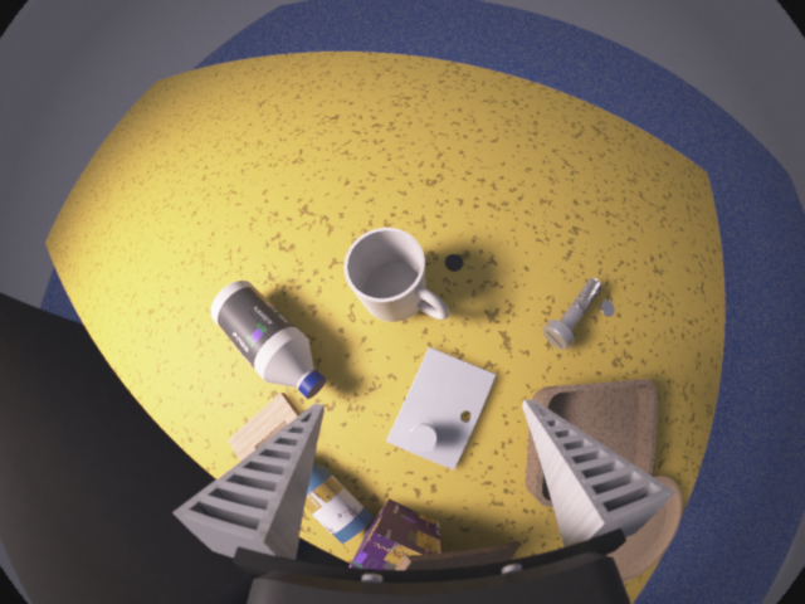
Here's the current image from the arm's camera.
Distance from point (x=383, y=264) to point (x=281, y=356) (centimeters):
16
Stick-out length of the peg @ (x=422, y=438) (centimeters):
3
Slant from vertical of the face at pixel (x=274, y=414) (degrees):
90
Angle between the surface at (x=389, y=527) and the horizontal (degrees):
90
